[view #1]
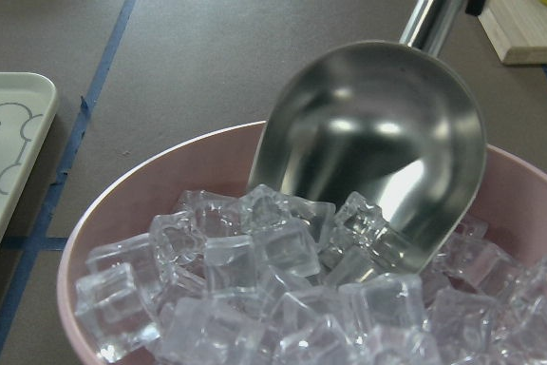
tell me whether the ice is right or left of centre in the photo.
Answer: left
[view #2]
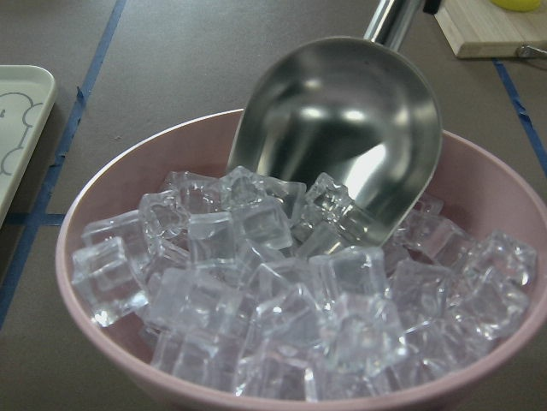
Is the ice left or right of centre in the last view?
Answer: left
